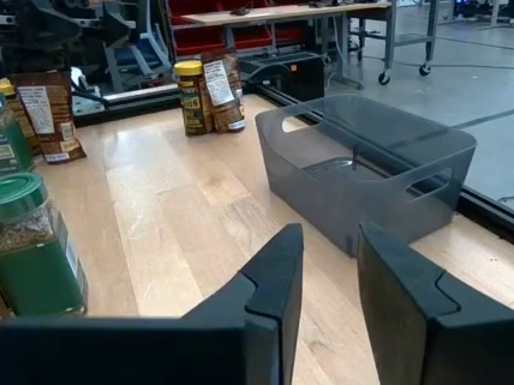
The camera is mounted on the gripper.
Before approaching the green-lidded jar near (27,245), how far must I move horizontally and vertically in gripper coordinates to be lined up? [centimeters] It's 18.1 cm left and 7.6 cm down in the gripper's frame.
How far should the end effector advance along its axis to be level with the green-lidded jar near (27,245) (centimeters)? Around 12.0 cm forward.
